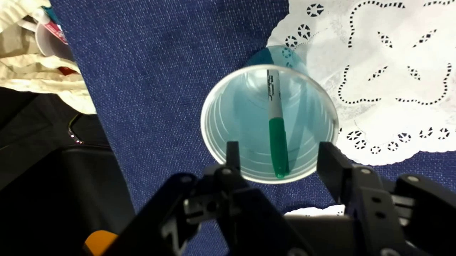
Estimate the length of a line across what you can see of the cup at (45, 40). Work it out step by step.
True span ≈ 3.4 cm
Edges: (39, 49), (52, 33)
Apparent span = √((52 - 39)² + (49 - 33)²) = 21 px
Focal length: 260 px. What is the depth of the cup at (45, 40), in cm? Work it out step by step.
Distance from the camera = focal length × true span / apparent span = 260 × 3.4 / 21 = 42.1 cm
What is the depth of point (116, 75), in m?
0.32
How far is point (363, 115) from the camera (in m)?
0.29
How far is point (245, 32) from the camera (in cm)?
26.8
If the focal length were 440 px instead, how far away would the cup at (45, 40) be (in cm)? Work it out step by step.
Distance from the camera = focal length × true span / apparent span = 440 × 3.4 / 21 = 71.2 cm
